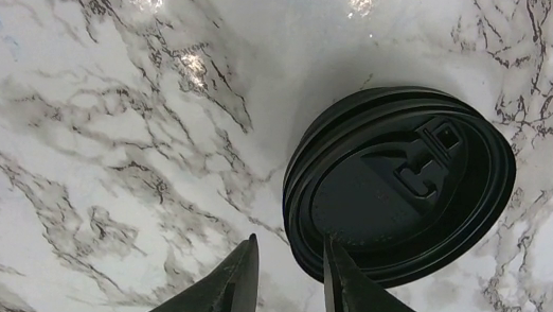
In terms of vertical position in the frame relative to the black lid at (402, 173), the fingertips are further down.
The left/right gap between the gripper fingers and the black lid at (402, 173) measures 4 centimetres right.
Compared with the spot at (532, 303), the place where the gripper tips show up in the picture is higher.
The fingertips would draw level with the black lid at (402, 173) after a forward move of 3 centimetres.
